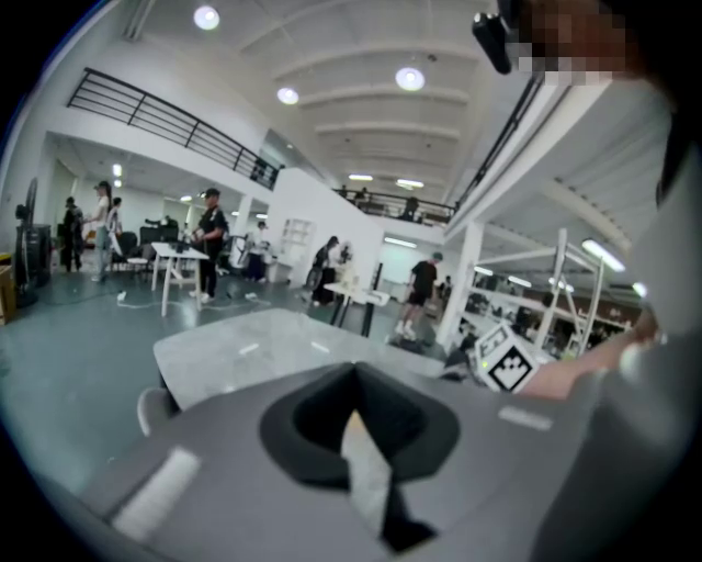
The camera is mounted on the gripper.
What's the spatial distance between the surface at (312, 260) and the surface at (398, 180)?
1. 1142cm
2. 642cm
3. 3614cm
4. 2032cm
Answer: 2
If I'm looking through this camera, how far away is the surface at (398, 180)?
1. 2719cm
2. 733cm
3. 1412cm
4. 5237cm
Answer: 2
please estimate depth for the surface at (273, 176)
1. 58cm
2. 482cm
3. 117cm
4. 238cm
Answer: 2
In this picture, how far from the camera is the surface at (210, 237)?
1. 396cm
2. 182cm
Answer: 2
